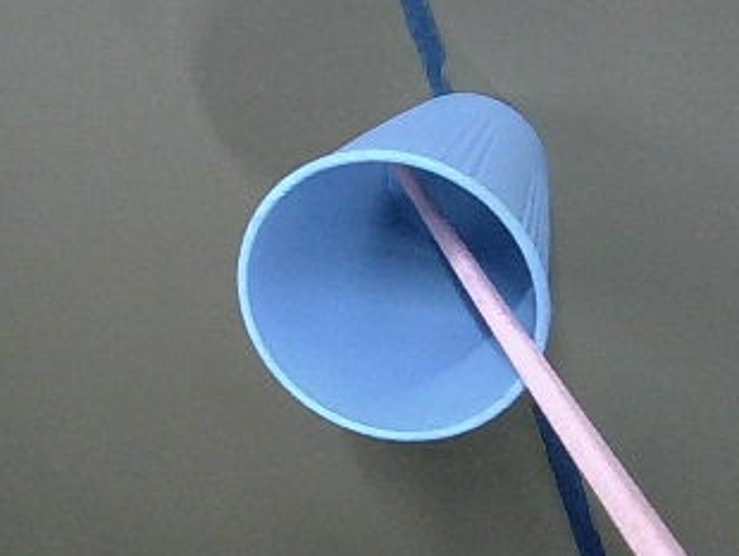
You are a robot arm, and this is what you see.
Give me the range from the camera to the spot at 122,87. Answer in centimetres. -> About 40.6 centimetres.
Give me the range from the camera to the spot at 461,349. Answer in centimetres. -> About 32.7 centimetres.
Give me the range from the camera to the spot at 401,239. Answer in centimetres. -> About 36.5 centimetres.
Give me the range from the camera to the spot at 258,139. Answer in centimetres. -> About 39.8 centimetres.
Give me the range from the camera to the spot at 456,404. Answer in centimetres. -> About 29.9 centimetres.
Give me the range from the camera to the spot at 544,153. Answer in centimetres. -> About 36.9 centimetres.
